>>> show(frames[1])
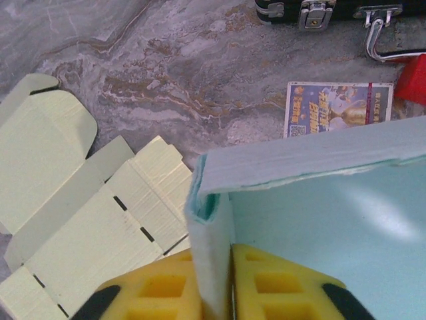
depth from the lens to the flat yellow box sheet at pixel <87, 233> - 29.4 centimeters
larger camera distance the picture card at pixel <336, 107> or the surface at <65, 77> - the surface at <65, 77>
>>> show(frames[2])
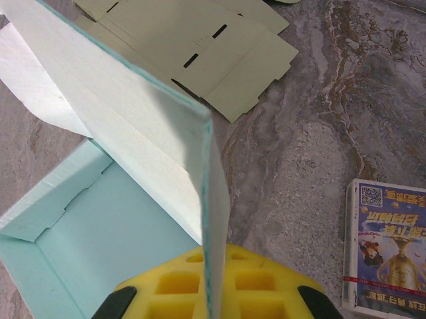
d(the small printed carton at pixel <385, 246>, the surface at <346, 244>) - 2.5 centimeters
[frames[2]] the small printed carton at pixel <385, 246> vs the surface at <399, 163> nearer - the small printed carton at pixel <385, 246>
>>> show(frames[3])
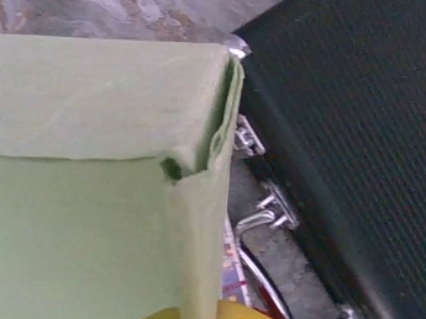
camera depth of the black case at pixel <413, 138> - 29.0 centimeters
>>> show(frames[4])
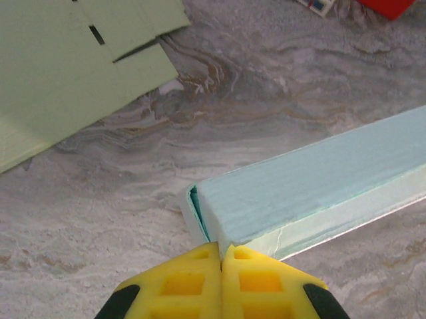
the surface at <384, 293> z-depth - 21.8 centimeters
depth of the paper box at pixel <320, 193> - 10.0 centimeters
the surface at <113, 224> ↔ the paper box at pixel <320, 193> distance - 16.6 centimeters
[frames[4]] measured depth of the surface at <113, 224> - 20.6 centimeters
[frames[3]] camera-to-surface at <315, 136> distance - 26.5 centimeters
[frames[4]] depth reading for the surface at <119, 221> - 20.7 centimeters
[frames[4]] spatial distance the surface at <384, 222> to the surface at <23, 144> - 31.2 centimeters
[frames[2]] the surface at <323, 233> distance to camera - 19.6 centimeters
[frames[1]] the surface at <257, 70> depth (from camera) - 26.5 centimeters
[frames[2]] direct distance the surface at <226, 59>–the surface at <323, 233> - 18.3 centimeters
